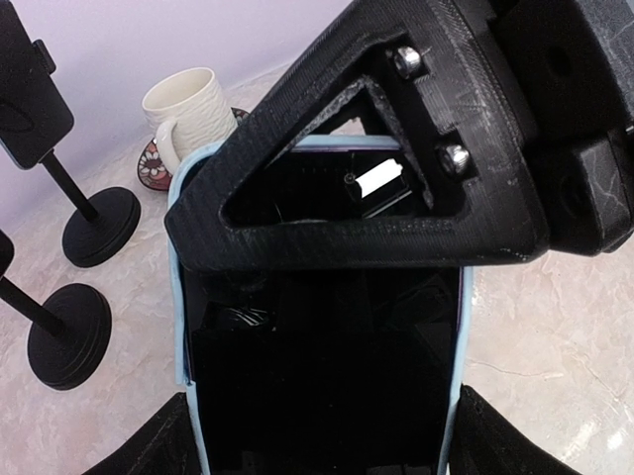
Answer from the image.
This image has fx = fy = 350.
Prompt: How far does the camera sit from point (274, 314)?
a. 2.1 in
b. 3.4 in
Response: b

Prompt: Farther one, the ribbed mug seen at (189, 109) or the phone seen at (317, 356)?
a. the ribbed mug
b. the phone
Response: a

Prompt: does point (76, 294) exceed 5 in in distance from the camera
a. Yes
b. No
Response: a

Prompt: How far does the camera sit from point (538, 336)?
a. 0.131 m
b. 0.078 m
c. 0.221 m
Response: c

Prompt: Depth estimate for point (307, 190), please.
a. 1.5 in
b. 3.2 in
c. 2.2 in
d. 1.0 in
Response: b

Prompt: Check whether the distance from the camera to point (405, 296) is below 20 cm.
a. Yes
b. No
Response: a

